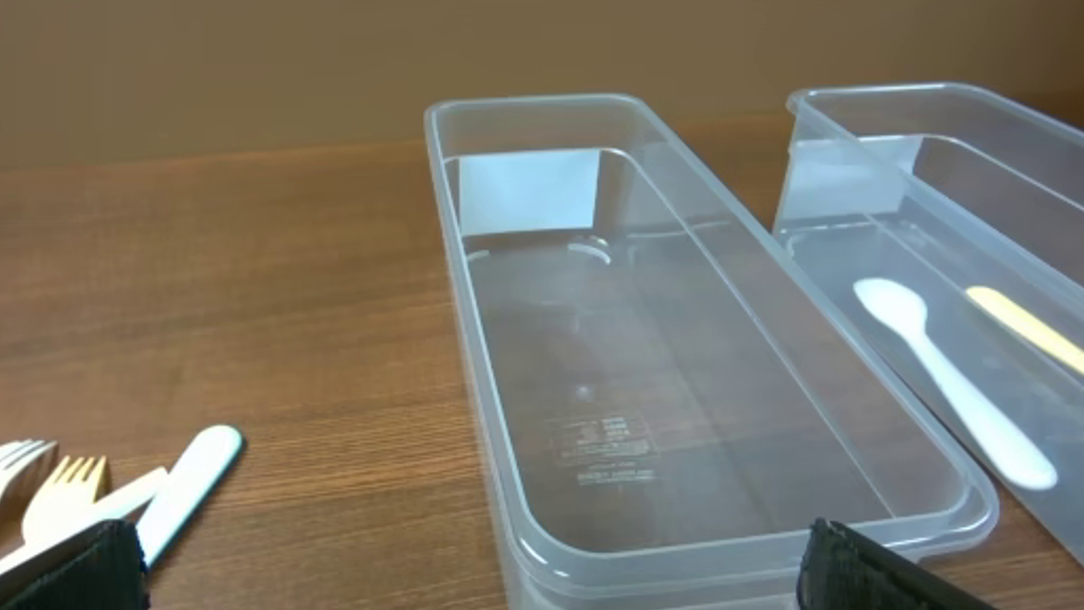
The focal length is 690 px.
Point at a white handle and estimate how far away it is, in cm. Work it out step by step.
Location: (1017, 458)
Opposite edges: (923, 364), (1047, 489)
Size in pixels = sqrt((1047 - 923)^2 + (489 - 364)^2) = 176 px
Real size ≈ 7.7 cm
Distance = focal length * real size / size in pixels = 690 * 7.7 / 176 = 30.2 cm
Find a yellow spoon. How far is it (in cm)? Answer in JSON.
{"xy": [1013, 316], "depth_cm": 28.6}
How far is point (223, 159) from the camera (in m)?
0.58
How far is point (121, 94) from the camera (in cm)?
54.8
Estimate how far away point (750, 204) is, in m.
0.51
